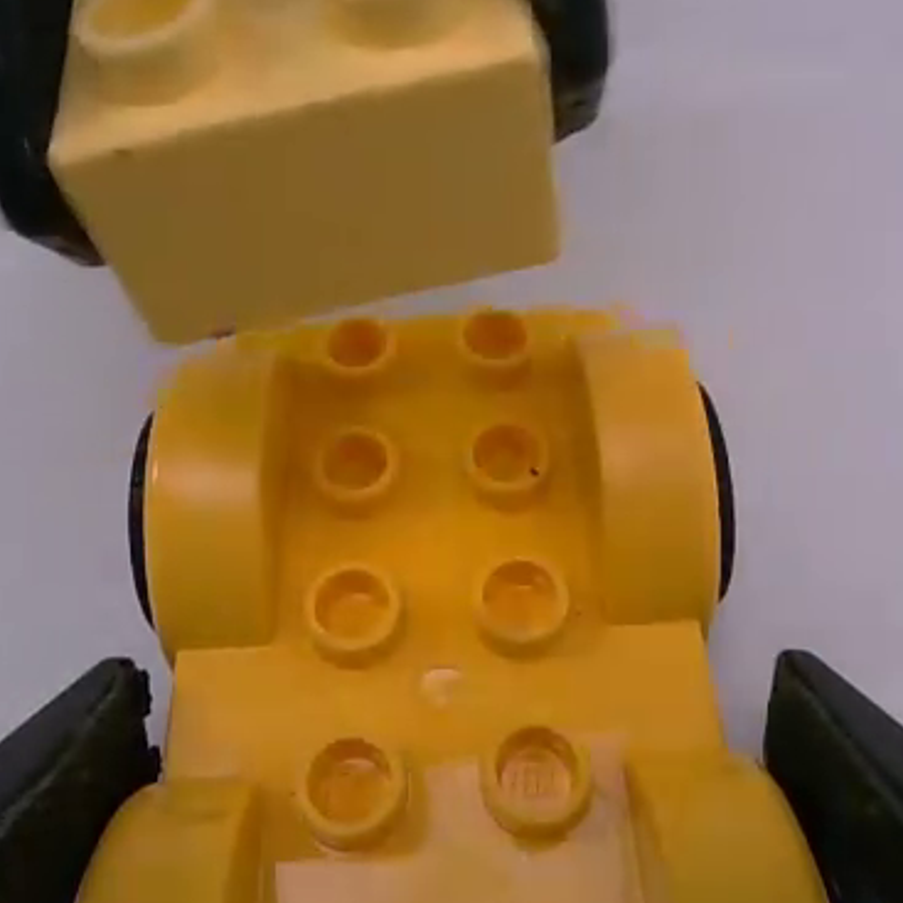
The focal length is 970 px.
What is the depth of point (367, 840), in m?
0.081
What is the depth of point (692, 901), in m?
0.068
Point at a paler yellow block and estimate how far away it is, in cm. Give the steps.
Pixel: (301, 126)
Endpoints: (55, 130), (530, 22)
Size in pixels = √((530 − 55)² + (130 − 22)²) = 487 px
Physical size ≈ 3.3 cm
Distance = focal length × physical size / size in pixels = 970 × 3.3 / 487 = 6.6 cm
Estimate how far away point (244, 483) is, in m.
0.094
